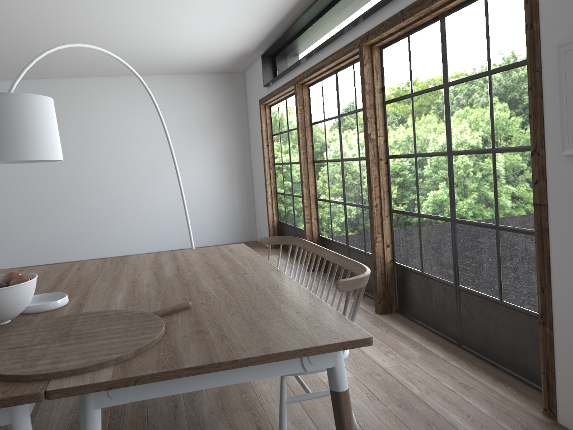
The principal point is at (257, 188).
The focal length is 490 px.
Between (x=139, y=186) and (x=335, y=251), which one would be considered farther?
(x=139, y=186)

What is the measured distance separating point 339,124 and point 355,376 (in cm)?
263

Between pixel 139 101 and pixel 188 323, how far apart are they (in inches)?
261

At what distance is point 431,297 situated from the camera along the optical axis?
3523mm

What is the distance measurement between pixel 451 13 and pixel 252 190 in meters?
5.59

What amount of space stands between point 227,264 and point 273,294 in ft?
2.45

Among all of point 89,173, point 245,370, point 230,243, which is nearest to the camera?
point 245,370

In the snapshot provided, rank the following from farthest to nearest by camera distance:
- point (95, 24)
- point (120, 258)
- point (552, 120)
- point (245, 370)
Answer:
1. point (95, 24)
2. point (120, 258)
3. point (552, 120)
4. point (245, 370)

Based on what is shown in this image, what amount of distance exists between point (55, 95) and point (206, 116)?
234 cm

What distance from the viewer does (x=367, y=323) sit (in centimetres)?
384

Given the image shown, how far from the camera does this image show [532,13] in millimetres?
2233

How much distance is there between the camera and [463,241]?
122 inches

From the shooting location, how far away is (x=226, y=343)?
60.6 inches

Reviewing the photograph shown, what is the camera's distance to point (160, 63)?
7.13m

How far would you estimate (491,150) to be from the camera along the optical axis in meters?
2.78

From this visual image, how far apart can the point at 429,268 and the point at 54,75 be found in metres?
6.18

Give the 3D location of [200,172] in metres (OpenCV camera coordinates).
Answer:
(-0.96, -0.27, 8.15)

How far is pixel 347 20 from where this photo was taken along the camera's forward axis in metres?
4.46

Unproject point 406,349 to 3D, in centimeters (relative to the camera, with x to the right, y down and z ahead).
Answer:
(99, 106, 328)

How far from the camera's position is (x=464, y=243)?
310 centimetres

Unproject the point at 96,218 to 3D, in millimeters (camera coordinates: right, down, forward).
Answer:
(-2548, 467, 7808)

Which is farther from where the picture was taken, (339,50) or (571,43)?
(339,50)

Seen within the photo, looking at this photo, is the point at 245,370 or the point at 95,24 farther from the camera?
the point at 95,24
